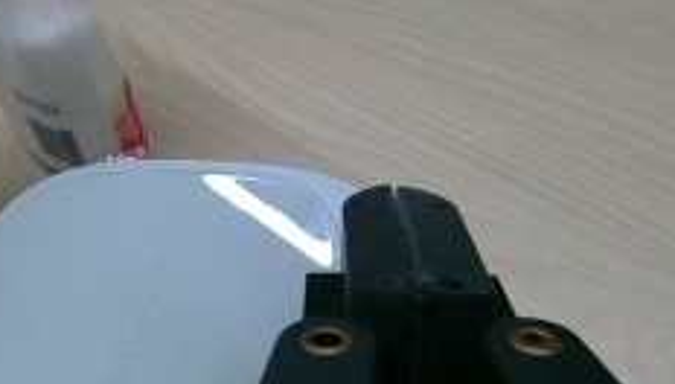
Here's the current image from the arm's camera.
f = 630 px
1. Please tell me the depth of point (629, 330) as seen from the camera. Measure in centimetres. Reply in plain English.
The estimated depth of point (629, 330) from the camera is 23 centimetres.
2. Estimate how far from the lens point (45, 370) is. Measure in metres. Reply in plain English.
Point (45, 370) has a depth from the camera of 0.09 metres.
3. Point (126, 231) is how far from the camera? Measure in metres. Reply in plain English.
The camera sees point (126, 231) at a depth of 0.12 metres.
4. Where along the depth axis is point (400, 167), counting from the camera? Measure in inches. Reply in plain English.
In this image, the depth of point (400, 167) is roughly 12 inches.
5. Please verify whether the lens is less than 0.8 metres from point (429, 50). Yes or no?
yes
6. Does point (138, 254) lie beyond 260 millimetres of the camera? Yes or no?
no
